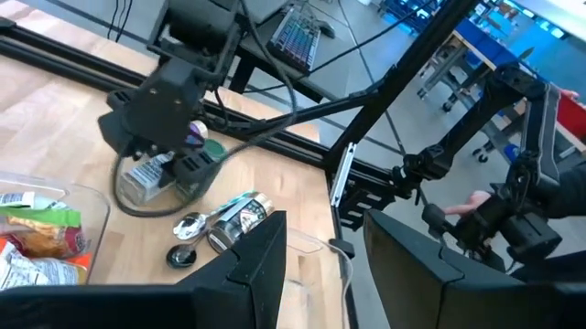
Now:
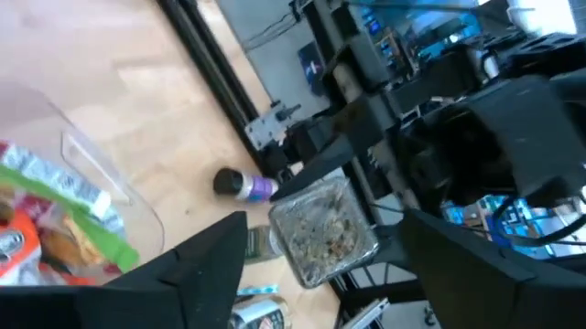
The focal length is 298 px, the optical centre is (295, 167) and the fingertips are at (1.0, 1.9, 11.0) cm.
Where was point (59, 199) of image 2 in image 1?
out of view
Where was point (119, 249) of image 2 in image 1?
[65, 216]
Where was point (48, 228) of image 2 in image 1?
[13, 233]
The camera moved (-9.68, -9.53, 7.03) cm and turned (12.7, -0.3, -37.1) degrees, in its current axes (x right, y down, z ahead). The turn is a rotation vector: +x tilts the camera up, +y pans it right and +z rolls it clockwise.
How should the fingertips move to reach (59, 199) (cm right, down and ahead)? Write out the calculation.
In image 1: out of view, so can't triangulate
Depth by eye ≈ 18.5 cm
Right of the camera = (x − centre x) × depth / focal length = (59 − 295) × 18.5 / 298 = -14.7 cm
Down from the camera = (y − centre y) × depth / focal length = (199 − 167) × 18.5 / 298 = 2.0 cm
From the fingertips = (right, down, depth) − fingertips = (-14.7, 2.0, 18.5) − (1.0, 1.9, 11.0) = (-15.7, 0.1, 7.5) cm
If I closed now, would that point be between the fingertips? no
